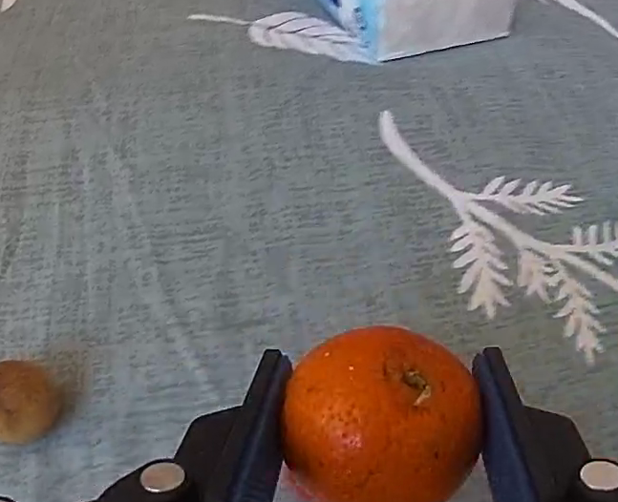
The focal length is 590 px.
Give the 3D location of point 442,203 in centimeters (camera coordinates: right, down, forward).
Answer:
(5.3, -1.9, 23.0)

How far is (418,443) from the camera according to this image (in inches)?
3.73

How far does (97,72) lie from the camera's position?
0.27 metres

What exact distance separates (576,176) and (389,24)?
0.12 m

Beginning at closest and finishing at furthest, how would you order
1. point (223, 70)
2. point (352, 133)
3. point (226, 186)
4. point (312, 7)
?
1. point (226, 186)
2. point (352, 133)
3. point (223, 70)
4. point (312, 7)

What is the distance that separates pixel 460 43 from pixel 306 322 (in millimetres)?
189

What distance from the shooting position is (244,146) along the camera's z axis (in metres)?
0.24

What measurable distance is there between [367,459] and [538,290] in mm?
136

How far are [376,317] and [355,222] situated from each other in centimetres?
4.2

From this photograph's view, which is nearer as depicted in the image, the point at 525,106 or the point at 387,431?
the point at 387,431

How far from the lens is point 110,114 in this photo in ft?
0.83

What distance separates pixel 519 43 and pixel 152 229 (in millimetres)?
227

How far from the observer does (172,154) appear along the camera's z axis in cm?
24.0

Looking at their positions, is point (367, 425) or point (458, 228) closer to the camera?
point (367, 425)

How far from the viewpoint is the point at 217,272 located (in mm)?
208

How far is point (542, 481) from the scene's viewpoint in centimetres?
7.6

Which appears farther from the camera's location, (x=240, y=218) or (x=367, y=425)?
(x=240, y=218)

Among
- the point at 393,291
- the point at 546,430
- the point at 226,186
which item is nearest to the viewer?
the point at 546,430

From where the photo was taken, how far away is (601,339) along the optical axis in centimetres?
19.4

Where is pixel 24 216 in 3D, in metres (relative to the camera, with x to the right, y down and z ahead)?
(-0.116, -0.012, 0.218)

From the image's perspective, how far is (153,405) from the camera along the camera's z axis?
17.6cm

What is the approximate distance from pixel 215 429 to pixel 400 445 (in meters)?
0.03

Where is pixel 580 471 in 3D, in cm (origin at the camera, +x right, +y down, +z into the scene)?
(3.8, 3.2, 7.4)
